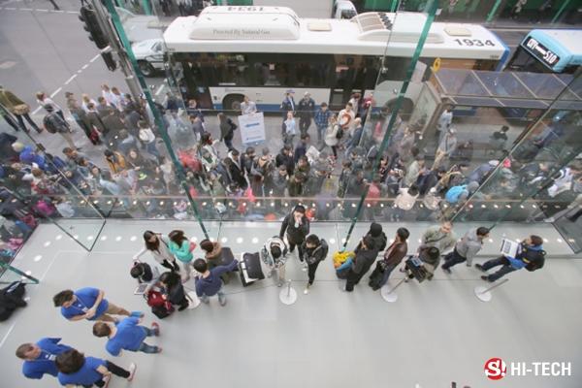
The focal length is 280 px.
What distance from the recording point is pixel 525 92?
7.07m

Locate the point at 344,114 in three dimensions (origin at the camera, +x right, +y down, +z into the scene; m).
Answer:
(1.27, -1.87, 6.61)

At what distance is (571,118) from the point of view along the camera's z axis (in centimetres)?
484

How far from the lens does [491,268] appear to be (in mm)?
4488

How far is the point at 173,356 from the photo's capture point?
372 centimetres

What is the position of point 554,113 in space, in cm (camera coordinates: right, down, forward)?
(435, -134, 461)

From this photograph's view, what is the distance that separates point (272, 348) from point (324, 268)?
1.43 m

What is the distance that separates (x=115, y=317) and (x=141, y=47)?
13.4 feet

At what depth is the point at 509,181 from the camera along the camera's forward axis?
490 cm

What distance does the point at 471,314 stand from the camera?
4180mm

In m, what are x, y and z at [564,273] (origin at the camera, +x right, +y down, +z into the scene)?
(4.60, 1.33, 4.70)

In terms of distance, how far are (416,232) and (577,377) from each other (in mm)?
2674

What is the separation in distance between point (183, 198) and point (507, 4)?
20510mm

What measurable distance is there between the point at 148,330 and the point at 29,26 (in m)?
18.3

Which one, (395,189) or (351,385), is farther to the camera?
(395,189)

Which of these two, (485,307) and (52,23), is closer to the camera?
(485,307)

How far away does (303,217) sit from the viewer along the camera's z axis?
401 centimetres

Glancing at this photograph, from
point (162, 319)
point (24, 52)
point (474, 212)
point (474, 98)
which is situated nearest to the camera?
point (162, 319)

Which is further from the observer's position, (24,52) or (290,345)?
(24,52)

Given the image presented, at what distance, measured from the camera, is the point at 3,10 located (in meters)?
15.0

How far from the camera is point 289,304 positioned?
4215mm

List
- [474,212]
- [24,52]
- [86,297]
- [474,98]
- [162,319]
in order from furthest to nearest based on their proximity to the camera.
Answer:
[24,52], [474,98], [474,212], [162,319], [86,297]

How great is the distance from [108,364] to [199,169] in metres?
2.87
